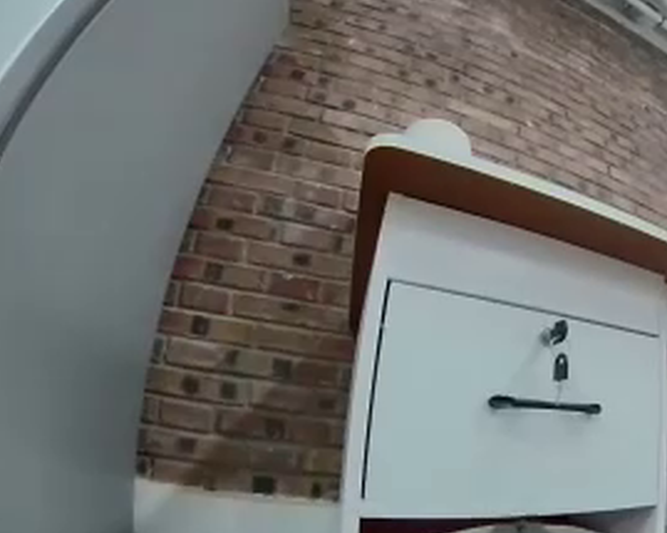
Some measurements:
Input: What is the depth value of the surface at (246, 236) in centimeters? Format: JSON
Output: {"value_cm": 88.4}
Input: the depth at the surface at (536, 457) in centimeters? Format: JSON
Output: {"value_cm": 24.8}
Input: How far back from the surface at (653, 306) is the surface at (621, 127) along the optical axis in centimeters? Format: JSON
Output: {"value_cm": 80.2}
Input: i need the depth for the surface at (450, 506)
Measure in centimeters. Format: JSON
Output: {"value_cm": 23.8}
